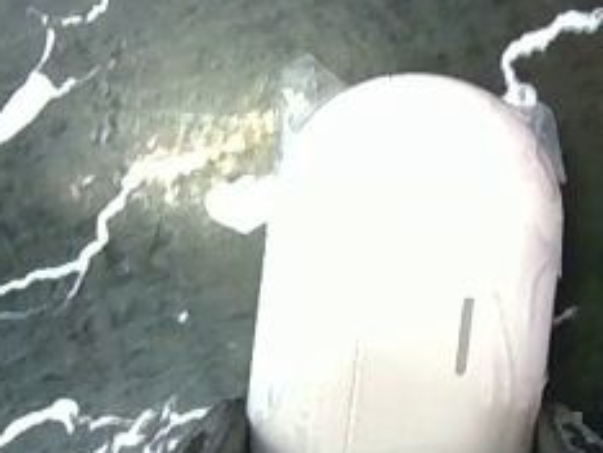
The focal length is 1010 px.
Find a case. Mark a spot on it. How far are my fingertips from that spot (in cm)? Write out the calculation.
Where the fingertips would meet: pixel (395, 420), depth ≈ 14.9 cm
Case: pixel (416, 279), depth ≈ 13.1 cm
Forward = object depth - fingertip depth = 13.1 - 14.9 = -1.8 cm
Right of the fingertips ≈ 0.3 cm
Down from the fingertips ≈ -2.1 cm
Straight-line distance = sqrt(forward^2 + right^2 + down^2) = sqrt((-1.8)^2 + 0.3^2 + (-2.1)^2) = 2.8 cm
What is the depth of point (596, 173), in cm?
15.2
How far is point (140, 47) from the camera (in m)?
0.156
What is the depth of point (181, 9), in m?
0.156
